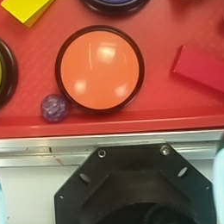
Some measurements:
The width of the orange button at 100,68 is 3 in.
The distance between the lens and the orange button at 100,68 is 10 in.
